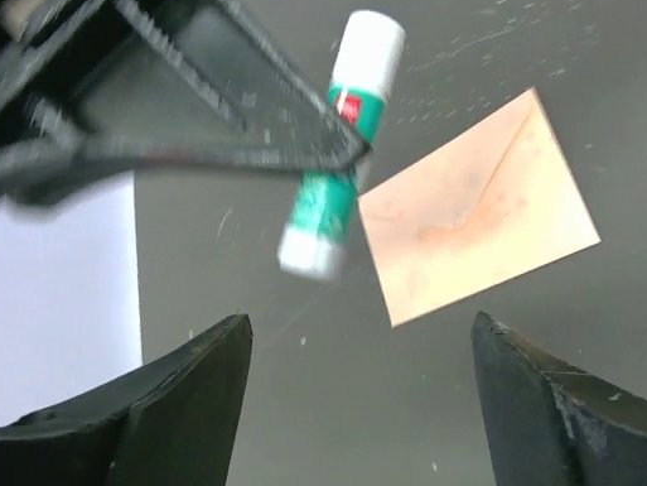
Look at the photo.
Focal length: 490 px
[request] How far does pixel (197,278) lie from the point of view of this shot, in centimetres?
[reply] Depth: 58.2 cm.
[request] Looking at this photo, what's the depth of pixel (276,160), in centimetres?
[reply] Pixel (276,160) sits about 15.9 cm away.
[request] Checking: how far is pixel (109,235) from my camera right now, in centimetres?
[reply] That's 71.2 cm.
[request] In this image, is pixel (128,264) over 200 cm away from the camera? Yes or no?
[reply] No.
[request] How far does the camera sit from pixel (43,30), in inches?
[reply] It's 5.6 in away.
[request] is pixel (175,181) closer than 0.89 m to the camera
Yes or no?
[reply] Yes.
